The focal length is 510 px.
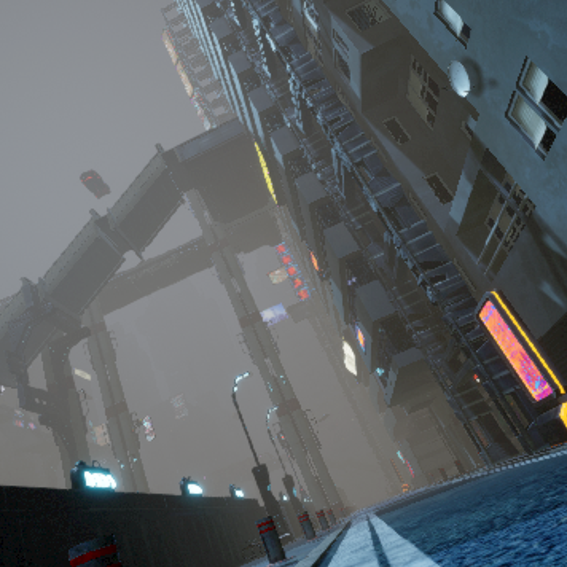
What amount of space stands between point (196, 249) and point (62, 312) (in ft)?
66.1

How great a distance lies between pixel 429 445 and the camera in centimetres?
4286

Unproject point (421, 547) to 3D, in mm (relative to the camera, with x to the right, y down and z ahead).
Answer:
(805, 1619, 3354)

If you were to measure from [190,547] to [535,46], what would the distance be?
1231 cm

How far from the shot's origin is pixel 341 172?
64.0 feet

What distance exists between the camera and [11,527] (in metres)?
5.69

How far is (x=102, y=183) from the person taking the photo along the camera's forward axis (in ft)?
165

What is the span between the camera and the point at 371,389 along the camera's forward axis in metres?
50.8

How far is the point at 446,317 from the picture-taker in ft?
48.1

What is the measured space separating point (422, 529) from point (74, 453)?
120 ft

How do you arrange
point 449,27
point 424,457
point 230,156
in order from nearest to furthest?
point 449,27, point 230,156, point 424,457

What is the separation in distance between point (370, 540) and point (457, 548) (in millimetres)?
3091

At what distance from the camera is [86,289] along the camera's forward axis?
38.3m

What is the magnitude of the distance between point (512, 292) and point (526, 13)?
26.1 feet

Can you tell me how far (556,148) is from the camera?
1096 cm

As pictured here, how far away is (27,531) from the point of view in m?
5.96

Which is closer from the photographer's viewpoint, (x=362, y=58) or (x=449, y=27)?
(x=449, y=27)

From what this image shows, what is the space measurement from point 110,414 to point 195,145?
27199mm

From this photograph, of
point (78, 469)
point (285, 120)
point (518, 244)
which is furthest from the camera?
point (285, 120)

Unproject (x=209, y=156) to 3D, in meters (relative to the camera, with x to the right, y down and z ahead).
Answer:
(-5.81, -9.54, 37.69)

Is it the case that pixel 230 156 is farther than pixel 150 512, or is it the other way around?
pixel 230 156

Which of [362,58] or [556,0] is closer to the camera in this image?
[556,0]

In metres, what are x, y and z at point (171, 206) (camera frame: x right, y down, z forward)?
(-9.53, -6.42, 41.06)
